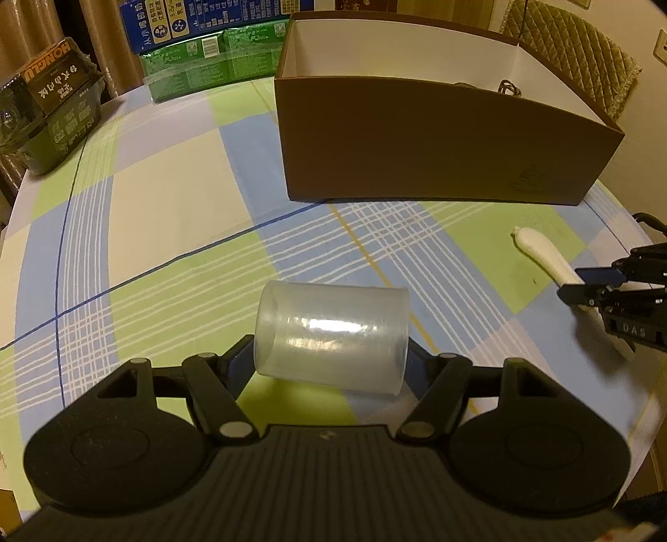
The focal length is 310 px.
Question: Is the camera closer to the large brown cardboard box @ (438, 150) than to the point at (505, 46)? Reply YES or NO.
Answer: YES

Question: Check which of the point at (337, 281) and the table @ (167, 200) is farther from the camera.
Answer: As for the point at (337, 281) and the table @ (167, 200), the farther away is the table @ (167, 200).

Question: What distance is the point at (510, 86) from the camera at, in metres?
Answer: Along the camera's viewing axis, the point at (510, 86) is 0.348 m out.

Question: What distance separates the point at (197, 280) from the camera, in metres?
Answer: The distance from the camera to the point at (197, 280) is 0.234 m.

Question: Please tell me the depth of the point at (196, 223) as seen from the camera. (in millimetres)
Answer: The distance between the lens and the point at (196, 223) is 265 mm.

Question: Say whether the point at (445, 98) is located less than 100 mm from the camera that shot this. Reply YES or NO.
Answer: NO

